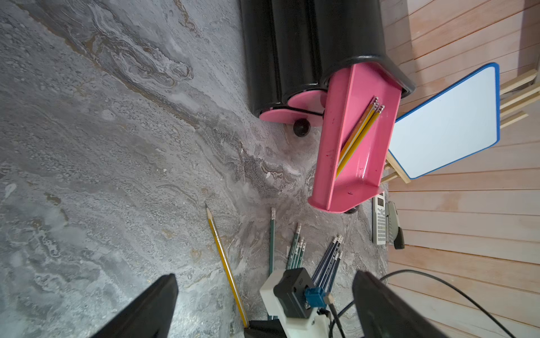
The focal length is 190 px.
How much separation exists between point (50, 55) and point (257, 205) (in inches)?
10.27

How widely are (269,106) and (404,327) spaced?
0.814 feet

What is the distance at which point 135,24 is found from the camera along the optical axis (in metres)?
0.205

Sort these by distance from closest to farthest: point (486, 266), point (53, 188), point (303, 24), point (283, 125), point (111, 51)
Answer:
point (53, 188) → point (111, 51) → point (303, 24) → point (283, 125) → point (486, 266)

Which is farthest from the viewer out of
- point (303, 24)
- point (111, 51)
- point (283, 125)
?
point (283, 125)

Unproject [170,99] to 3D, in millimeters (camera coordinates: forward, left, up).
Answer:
(223, 112, 81)

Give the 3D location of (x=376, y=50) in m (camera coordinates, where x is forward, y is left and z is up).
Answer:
(0.177, -0.105, 0.107)

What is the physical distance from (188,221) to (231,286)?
10.4 cm

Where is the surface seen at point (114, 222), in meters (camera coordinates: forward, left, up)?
(0.181, 0.144, -0.044)

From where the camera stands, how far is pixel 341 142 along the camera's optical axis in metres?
0.199

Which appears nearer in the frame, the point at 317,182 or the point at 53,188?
the point at 53,188

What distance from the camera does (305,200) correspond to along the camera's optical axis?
376mm

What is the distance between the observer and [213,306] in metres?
0.238

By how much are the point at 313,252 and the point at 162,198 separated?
29.8cm

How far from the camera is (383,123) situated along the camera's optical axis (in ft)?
1.001

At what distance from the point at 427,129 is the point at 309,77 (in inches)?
15.57

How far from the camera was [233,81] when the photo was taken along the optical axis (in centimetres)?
28.5

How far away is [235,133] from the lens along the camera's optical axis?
27.9 cm

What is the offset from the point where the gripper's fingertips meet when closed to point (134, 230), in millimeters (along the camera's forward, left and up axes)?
(96, 131, -4)

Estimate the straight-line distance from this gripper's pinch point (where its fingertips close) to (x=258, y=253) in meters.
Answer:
0.205

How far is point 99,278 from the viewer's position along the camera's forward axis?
17.1cm

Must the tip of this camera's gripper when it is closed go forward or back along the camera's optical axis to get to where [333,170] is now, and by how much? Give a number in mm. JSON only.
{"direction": "forward", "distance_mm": 112}

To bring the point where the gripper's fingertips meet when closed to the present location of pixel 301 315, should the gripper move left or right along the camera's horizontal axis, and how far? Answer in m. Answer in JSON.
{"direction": "right", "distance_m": 0.035}

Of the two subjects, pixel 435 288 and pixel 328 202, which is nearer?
pixel 328 202

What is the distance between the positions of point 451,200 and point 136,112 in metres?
0.884

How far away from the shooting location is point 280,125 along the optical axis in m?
0.345

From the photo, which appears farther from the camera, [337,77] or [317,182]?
[317,182]
